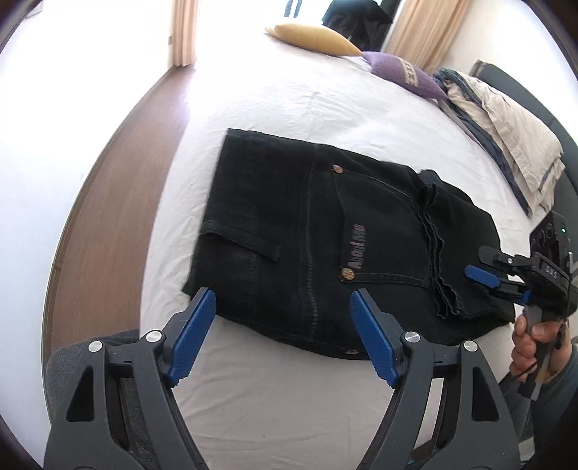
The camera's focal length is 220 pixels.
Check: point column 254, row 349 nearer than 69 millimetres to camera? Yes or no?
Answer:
no
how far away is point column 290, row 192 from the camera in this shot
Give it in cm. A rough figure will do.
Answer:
22 centimetres
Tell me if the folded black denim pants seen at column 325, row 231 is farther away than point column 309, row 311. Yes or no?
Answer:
yes
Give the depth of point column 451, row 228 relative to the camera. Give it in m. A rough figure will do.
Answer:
0.27 metres
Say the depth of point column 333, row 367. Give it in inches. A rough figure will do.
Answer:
7 inches
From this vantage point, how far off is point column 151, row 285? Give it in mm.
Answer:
179 millimetres
